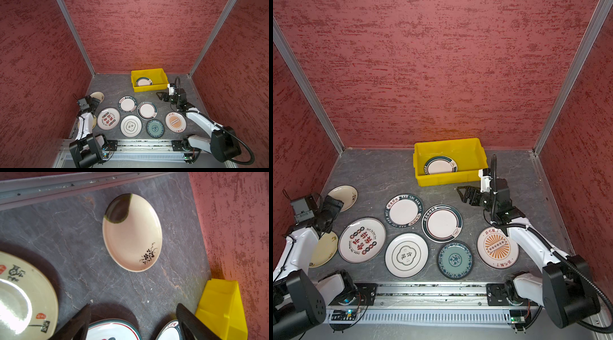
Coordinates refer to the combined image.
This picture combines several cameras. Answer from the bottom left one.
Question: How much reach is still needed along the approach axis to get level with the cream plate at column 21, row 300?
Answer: 1.8 centimeters

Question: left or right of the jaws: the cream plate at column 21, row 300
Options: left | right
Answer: left

